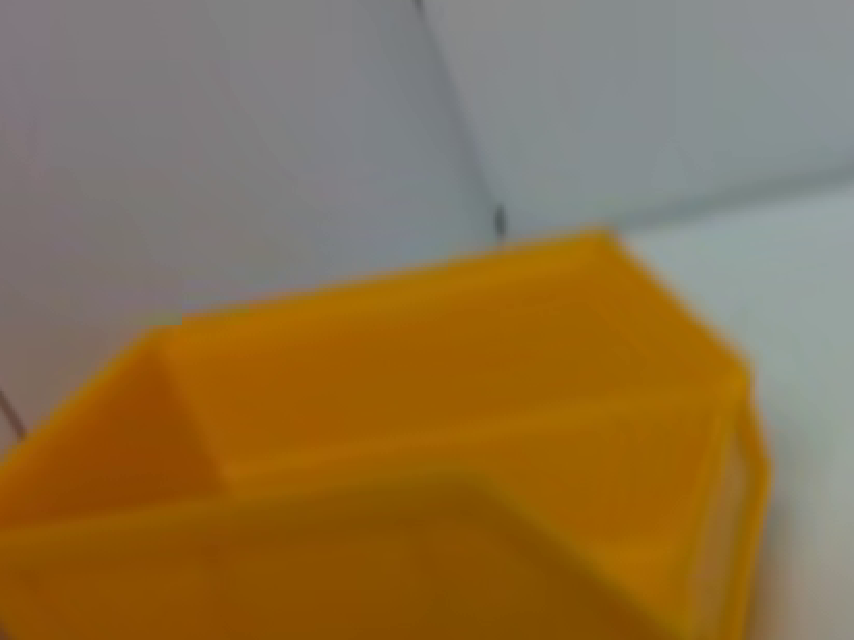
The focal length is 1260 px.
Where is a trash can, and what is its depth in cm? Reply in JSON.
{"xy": [396, 551], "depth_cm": 31.9}
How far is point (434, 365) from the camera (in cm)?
44.1
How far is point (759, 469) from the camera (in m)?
0.445
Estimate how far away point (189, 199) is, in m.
0.517
